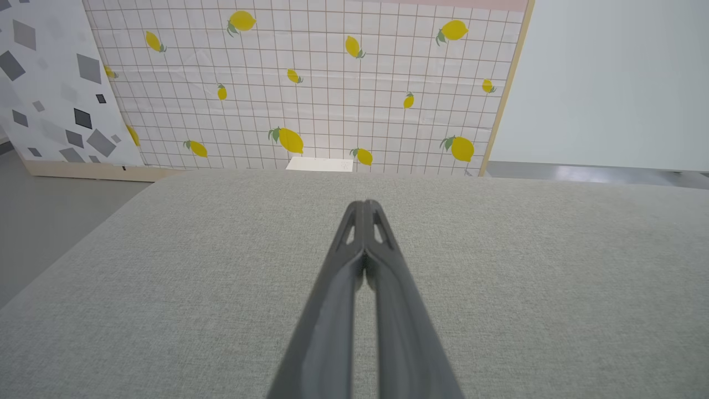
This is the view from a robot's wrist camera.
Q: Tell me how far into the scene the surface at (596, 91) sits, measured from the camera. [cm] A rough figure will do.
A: 93 cm
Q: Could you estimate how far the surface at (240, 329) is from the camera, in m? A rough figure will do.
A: 0.21 m
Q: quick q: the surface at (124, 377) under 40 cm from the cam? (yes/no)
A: yes
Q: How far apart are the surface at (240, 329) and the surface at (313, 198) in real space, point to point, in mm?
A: 185 mm
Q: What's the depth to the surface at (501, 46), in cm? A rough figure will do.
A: 73 cm
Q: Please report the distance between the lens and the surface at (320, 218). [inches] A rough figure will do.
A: 13 in
